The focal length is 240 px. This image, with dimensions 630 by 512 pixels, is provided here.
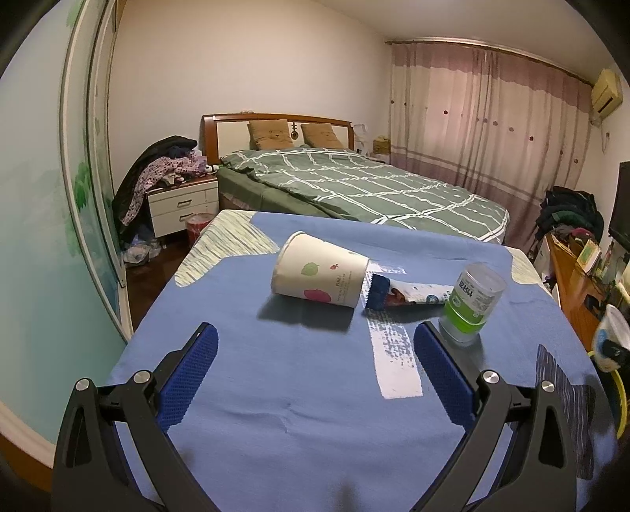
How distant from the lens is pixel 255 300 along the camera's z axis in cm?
25.3

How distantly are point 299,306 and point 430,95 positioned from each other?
3.540m

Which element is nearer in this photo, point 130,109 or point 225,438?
point 225,438

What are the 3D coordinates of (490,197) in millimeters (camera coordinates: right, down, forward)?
(2167, -759, 2301)

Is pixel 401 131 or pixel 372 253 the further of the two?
pixel 401 131

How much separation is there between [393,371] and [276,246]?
233mm

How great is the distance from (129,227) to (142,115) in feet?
3.209

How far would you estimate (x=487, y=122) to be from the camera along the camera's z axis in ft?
6.594

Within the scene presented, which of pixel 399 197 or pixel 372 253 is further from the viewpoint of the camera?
pixel 399 197

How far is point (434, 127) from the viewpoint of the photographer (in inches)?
102.26

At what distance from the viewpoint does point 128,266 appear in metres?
1.490

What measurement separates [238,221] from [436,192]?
1.778 metres

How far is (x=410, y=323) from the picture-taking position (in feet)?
0.786

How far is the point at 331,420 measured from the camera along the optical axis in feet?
0.487

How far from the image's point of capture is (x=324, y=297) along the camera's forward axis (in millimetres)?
235

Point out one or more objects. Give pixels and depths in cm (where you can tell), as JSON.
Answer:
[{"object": "blue tablecloth", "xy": [275, 394], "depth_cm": 16.5}, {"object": "clear green-labelled bottle", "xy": [471, 305]}, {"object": "flattened wrapper", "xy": [409, 297], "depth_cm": 24.6}]

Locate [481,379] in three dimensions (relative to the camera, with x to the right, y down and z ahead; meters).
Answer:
(0.057, 0.040, 0.059)

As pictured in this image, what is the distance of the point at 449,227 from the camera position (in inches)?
39.88
